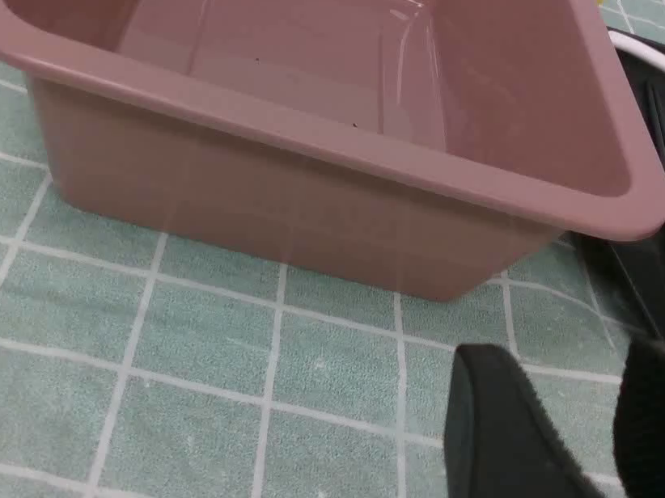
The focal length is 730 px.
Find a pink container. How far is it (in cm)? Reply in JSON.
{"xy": [328, 86], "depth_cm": 36.8}
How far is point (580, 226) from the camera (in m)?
0.208
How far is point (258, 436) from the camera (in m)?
0.228
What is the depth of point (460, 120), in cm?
36.2
